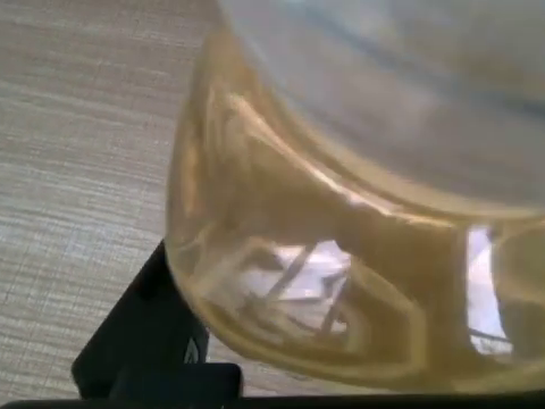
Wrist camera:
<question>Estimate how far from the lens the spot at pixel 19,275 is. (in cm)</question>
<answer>18.3 cm</answer>
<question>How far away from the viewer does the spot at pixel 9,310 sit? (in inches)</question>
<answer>7.0 in</answer>
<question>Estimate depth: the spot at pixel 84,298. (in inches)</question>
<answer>6.9 in</answer>
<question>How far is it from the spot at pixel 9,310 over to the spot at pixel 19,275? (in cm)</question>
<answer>1.6 cm</answer>
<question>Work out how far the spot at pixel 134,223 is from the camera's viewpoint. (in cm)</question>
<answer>18.7 cm</answer>
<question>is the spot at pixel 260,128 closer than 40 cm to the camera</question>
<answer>yes</answer>
